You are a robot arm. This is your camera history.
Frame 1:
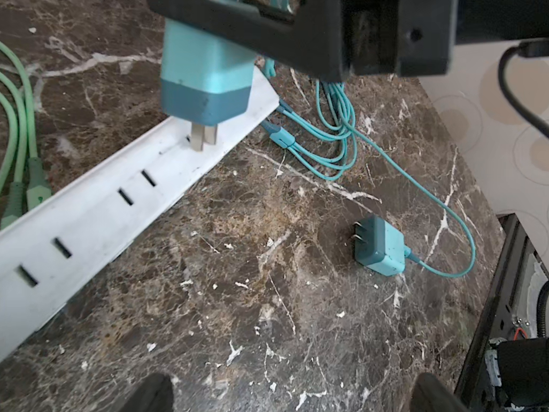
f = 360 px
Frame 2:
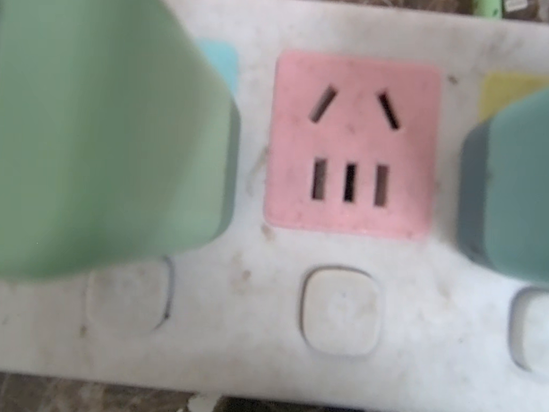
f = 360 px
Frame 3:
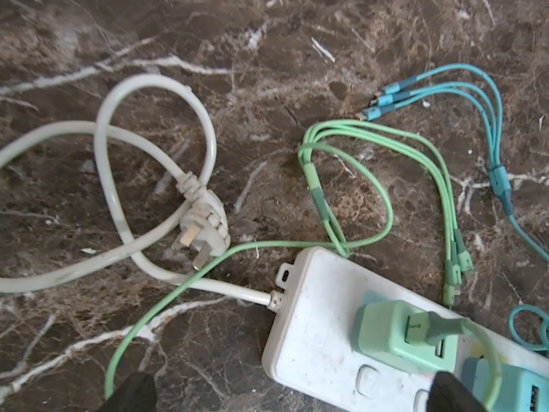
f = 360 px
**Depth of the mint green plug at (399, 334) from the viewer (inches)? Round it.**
7 inches

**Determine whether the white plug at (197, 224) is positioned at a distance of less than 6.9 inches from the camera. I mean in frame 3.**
no

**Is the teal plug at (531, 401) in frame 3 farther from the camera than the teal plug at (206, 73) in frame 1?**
yes

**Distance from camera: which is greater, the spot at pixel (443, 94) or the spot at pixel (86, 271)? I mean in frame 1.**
the spot at pixel (443, 94)

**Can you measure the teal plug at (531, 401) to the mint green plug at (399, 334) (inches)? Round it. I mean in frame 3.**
4 inches

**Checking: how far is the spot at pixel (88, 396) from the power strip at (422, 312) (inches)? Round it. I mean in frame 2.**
4 inches

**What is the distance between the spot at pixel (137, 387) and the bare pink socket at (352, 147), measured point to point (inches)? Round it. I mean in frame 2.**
3 inches

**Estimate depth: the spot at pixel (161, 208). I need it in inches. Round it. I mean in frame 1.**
6 inches

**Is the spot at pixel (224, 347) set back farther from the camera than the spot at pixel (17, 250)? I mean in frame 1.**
yes

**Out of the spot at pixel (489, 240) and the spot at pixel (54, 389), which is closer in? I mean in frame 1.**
the spot at pixel (54, 389)

